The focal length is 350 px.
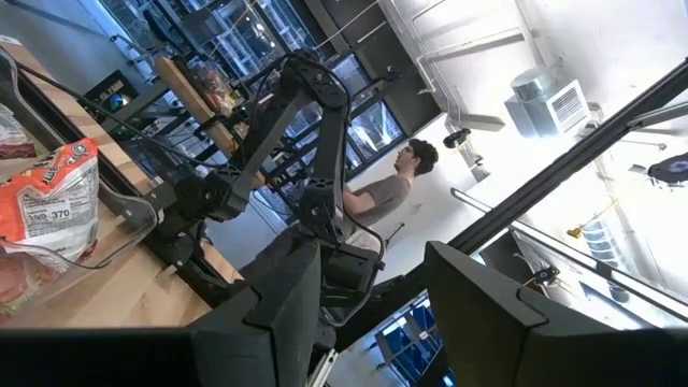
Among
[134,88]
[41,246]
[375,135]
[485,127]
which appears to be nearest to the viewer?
[41,246]

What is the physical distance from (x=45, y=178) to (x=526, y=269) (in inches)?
236.28

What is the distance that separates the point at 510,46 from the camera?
3.434 m

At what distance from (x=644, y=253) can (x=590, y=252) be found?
434 millimetres

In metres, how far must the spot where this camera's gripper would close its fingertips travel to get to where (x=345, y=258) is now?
0.398

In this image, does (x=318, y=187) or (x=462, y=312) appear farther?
(x=318, y=187)

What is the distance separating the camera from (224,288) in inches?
23.59

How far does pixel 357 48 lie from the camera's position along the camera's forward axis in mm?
4700

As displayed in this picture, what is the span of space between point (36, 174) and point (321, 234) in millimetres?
326

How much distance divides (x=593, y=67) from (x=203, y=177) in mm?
3269

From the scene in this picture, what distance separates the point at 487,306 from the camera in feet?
0.229

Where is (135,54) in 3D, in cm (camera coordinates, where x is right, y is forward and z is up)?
(-224.9, 369.3, 152.9)

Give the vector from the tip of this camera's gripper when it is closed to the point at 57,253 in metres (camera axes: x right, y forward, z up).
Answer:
(-0.248, 0.174, -0.027)

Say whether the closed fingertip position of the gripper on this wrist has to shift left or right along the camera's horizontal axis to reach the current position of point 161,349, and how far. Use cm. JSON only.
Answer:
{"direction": "left", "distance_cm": 2.9}

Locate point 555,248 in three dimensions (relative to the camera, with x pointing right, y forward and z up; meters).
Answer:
(2.227, 3.680, -0.551)

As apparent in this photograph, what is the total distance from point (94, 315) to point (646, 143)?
140.73 inches

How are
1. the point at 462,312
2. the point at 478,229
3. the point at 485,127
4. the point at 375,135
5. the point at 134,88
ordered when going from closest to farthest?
the point at 462,312 → the point at 478,229 → the point at 134,88 → the point at 485,127 → the point at 375,135

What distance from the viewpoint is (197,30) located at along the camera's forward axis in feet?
12.301

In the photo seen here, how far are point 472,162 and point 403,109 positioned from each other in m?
1.263

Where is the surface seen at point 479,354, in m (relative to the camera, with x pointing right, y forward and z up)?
(0.029, 0.074, -0.033)

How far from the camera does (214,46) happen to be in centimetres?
390.2

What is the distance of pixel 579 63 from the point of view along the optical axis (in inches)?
111.75

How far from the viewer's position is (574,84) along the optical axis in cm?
282.4

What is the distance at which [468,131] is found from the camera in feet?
16.107

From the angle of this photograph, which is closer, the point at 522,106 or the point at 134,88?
the point at 134,88

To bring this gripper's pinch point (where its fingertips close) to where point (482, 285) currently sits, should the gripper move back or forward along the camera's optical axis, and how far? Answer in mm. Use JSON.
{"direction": "back", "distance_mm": 35}

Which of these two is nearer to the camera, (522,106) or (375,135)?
(522,106)
